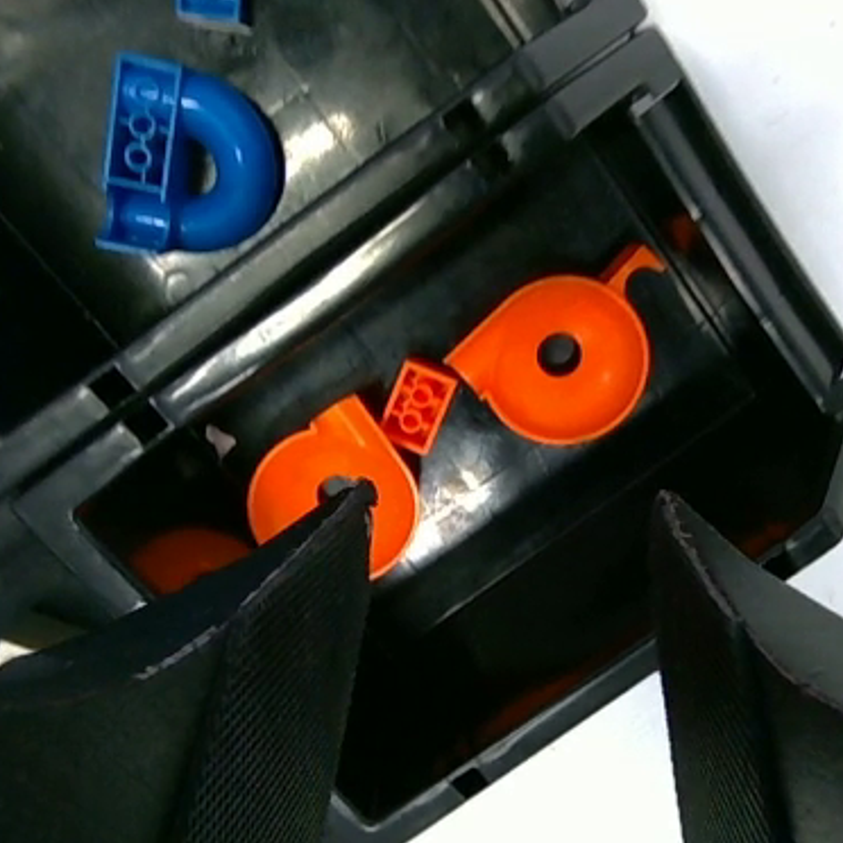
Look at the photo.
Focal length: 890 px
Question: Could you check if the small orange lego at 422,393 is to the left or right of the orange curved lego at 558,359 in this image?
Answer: left

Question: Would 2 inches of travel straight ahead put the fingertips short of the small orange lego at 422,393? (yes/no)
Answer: yes

